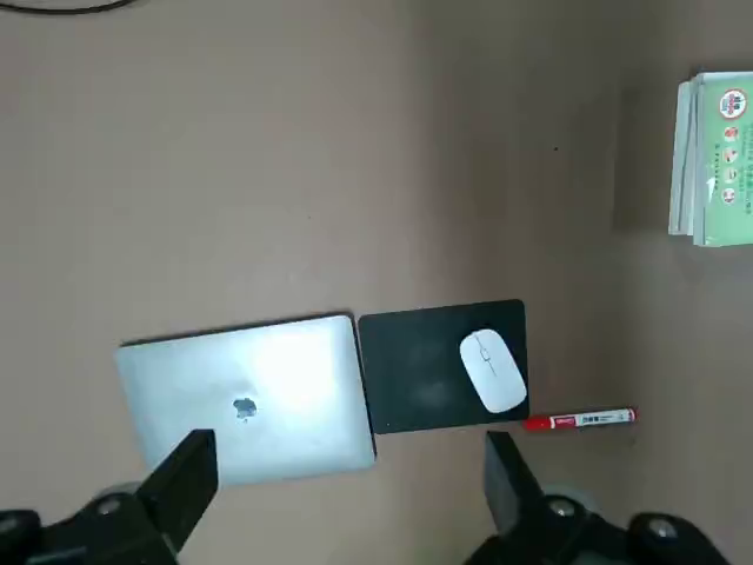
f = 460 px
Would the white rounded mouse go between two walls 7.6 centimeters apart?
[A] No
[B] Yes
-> [B] Yes
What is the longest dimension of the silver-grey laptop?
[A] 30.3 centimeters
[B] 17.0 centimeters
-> [A] 30.3 centimeters
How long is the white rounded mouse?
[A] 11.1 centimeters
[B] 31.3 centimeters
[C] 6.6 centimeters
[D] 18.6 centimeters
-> [A] 11.1 centimeters
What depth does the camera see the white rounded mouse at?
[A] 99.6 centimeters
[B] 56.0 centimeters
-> [B] 56.0 centimeters
